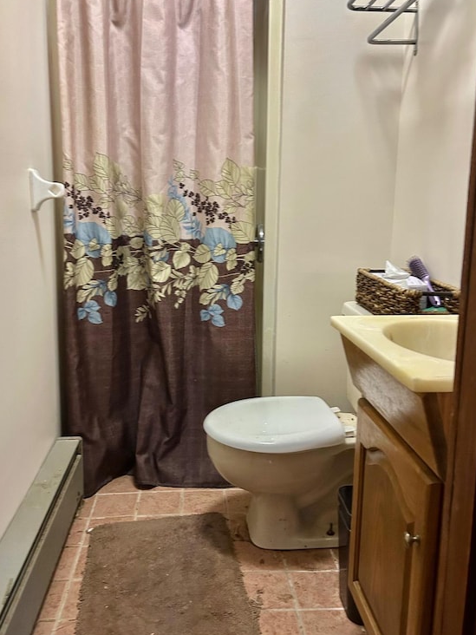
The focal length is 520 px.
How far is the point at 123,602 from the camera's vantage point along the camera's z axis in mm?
1472

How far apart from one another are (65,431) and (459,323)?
1730 millimetres

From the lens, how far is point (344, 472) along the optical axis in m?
1.69

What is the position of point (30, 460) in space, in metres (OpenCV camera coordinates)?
(-0.62, 0.43, 1.57)

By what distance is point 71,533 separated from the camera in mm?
1766

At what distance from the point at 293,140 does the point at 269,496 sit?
1.22m

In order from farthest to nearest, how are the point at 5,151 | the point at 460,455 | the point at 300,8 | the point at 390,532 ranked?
the point at 300,8, the point at 5,151, the point at 390,532, the point at 460,455

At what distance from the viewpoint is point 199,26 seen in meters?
1.83

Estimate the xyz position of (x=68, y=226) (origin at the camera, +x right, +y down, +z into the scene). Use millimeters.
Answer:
(-606, -325, 1871)

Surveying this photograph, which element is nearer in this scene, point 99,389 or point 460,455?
point 460,455

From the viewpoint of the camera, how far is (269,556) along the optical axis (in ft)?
5.53

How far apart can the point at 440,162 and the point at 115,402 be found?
1.43m

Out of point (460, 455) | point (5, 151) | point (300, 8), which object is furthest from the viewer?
point (300, 8)

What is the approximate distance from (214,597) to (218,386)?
754 mm

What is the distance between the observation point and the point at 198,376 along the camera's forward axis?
2.03 metres

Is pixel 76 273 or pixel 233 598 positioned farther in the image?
pixel 76 273

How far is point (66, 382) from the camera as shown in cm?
197

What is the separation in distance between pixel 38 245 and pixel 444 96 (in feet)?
4.38

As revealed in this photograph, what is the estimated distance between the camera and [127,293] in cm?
200

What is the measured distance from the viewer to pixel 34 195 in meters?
1.58

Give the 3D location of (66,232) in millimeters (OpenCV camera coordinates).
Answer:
(-616, -307, 1875)

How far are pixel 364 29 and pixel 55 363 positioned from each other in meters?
1.61
